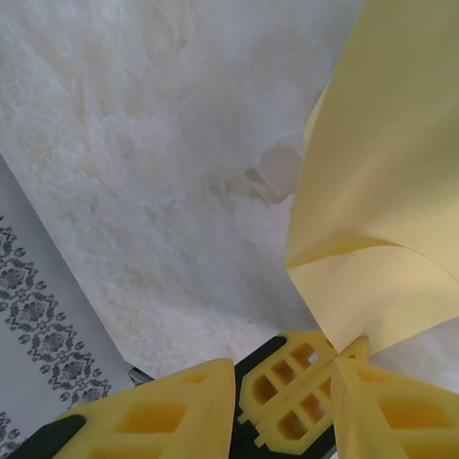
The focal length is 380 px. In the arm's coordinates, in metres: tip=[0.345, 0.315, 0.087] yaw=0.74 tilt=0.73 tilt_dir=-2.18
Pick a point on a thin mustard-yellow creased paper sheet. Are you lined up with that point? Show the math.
Thin mustard-yellow creased paper sheet: pixel (441, 195)
Spot straight below the gripper: (409, 248)
Error right in the image ≈ 0.006 m
Error up in the image ≈ 0.023 m
Image right, in the arm's axes = (cos(yaw), sin(yaw)) = (cos(0.74), sin(0.74)) = (0.738, 0.674)
Image up, in the arm's axes = (-sin(yaw), cos(yaw)) = (-0.674, 0.738)
Move = error right × image right + error up × image up = 0.006 × (0.738, 0.674) + 0.023 × (-0.674, 0.738) = (-0.011, 0.021) m
Goal = tip + move = (0.345, 0.315) + (-0.011, 0.021) = (0.334, 0.336) m
Length of the move = √((-0.011)² + 0.021²) = 0.024 m
Lined up (within 0.02 m)? 0.024 ≥ 0.02, so no
